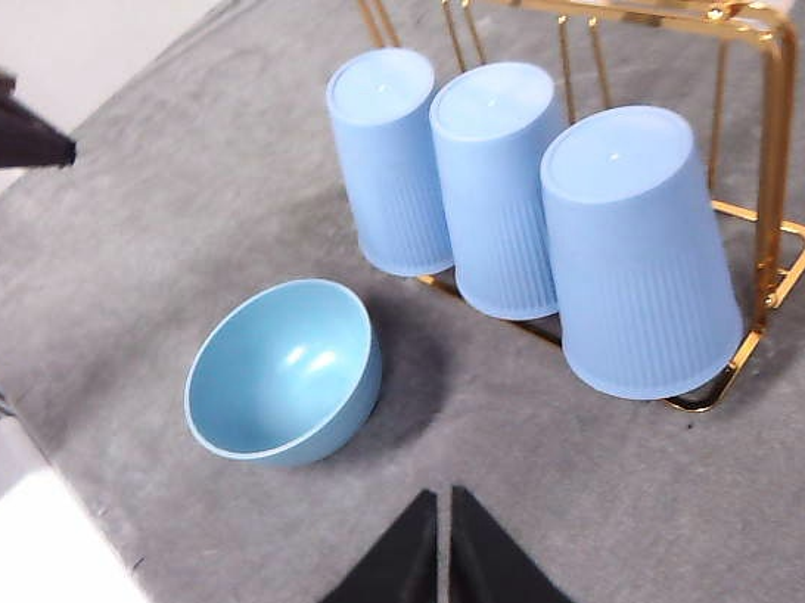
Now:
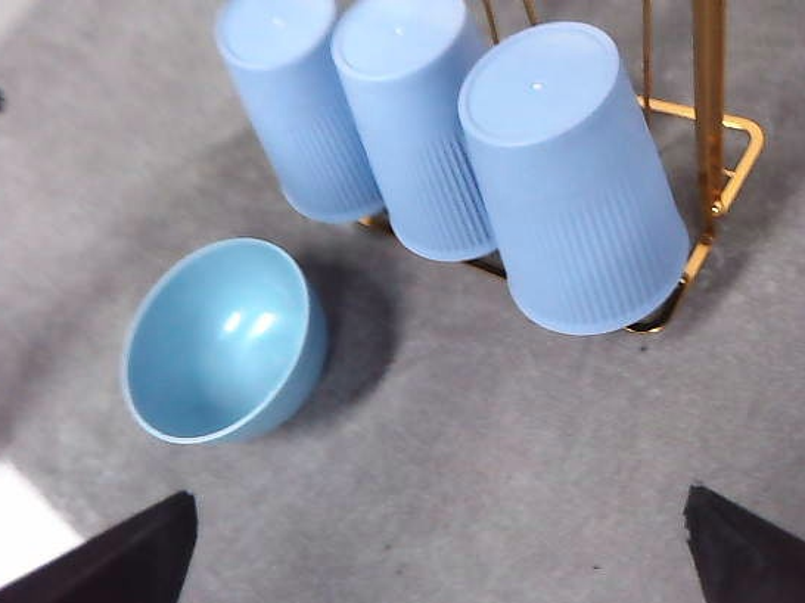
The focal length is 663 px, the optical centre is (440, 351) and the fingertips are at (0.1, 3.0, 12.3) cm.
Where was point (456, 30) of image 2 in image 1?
[544, 105]
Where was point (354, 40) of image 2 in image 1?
[451, 106]
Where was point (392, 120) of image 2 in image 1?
[476, 179]
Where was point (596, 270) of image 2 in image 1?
[652, 333]
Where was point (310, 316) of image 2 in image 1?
[370, 355]
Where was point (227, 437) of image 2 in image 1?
[274, 457]
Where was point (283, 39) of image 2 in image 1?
[387, 101]
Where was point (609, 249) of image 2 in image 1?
[667, 315]
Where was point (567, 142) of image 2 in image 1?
[637, 204]
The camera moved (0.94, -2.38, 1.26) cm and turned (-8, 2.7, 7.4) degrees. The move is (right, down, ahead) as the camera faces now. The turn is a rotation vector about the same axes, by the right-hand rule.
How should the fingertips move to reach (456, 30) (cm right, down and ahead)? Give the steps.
In image 1: (544, 105)
Lens distortion: small
Without the rotation = (544, 105) rotated by (8, -2.7, -7.4) degrees = (477, -15)
Shift in y = -15 - 30 = -45 px
Pixels from centre = -15 - 351 = -366 px
Depth = (focal length * move down - pixels from centre * move ahead) / shift = (663 * (-2.38) - (-366) * 1.26) / (-45) = (-1577.94 - (-461.16)) / (-45) = -1116.78 / (-45) = 24.8 cm
Right of the camera = (x - centre x) * depth / focal length = (456 - 440) * 24.8 / 663 = 0.6 cm
Down from the camera = (y - centre y) * depth / focal length = (30 - 351) * 24.8 / 663 = -12.0 cm
From the fingertips = (right, down, depth) - fingertips = (0.6, -12.0, 24.8) - (0.1, 3.0, 12.3) = (0.5, -15.0, 12.5) cm
Between the fingers? no
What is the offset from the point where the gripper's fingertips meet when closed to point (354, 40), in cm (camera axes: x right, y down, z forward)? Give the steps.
In image 1: (451, 106)
Lens distortion: small
Without the rotation = (451, 106) rotated by (8, -2.7, -7.4) degrees = (379, -3)
Shift in y = -3 - 40 = -43 px
Pixels from centre = -3 - 351 = -354 px
Depth = (focal length * move down - pixels from centre * move ahead) / shift = (663 * (-2.38) - (-354) * 1.26) / (-43) = (-1577.94 - (-446.04)) / (-43) = -1131.9 / (-43) = 26.3 cm
Right of the camera = (x - centre x) * depth / focal length = (354 - 440) * 26.3 / 663 = -3.4 cm
Down from the camera = (y - centre y) * depth / focal length = (40 - 351) * 26.3 / 663 = -12.3 cm
From the fingertips = (right, down, depth) - fingertips = (-3.4, -12.3, 26.3) - (0.1, 3.0, 12.3) = (-3.5, -15.3, 14.0) cm
Between the fingers? no
